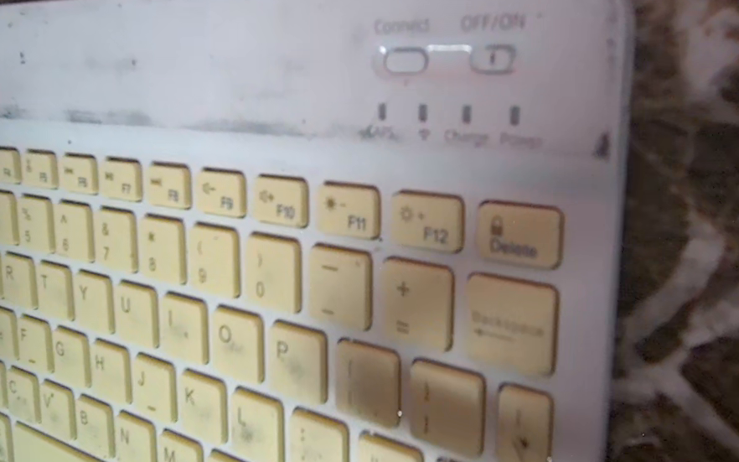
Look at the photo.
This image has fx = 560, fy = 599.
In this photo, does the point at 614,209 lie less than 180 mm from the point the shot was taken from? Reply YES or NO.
YES
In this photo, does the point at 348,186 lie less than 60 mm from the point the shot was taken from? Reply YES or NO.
NO
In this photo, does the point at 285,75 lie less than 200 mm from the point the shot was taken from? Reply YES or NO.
YES
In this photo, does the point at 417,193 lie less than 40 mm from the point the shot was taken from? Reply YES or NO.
NO
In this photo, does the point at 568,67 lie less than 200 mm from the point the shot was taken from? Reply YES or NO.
YES
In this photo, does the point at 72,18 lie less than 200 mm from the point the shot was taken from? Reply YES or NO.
YES
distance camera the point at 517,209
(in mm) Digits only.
90
